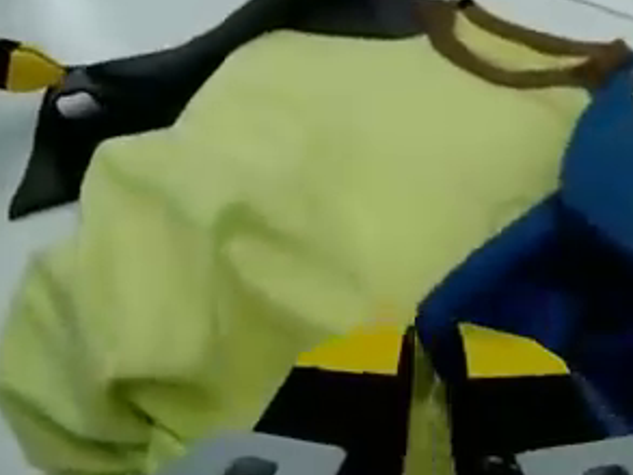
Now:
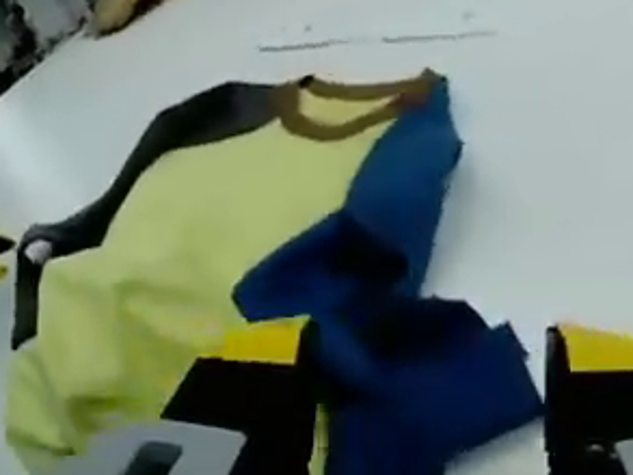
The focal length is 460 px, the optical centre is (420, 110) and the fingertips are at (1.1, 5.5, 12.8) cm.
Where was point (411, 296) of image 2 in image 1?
out of view
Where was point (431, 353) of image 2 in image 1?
out of view
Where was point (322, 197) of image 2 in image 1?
[504, 158]
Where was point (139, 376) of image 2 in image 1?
[230, 362]
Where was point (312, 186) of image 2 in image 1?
[486, 138]
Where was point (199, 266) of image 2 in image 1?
[322, 210]
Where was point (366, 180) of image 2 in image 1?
[580, 162]
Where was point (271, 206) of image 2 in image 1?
[431, 147]
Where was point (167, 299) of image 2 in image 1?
[288, 250]
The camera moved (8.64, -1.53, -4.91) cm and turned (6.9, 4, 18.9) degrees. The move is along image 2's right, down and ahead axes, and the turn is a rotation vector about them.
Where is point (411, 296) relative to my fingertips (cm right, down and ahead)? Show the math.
Same point in image 1: out of view, so can't triangulate
Depth by eye: about 16.9 cm
Right of the camera: about -0.3 cm
Down from the camera: about 7.3 cm
From the fingertips = (right, down, depth) - fingertips = (-0.3, 7.3, 16.9) - (1.1, 5.5, 12.8) = (-1.4, 1.8, 4.1) cm
Between the fingers? no
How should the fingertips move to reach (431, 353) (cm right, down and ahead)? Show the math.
Same point in image 1: out of view, so can't triangulate
Depth by eye: about 14.8 cm
Right of the camera: about 0.4 cm
Down from the camera: about 8.7 cm
From the fingertips = (right, down, depth) - fingertips = (0.4, 8.7, 14.8) - (1.1, 5.5, 12.8) = (-0.7, 3.2, 2.0) cm
Between the fingers? no
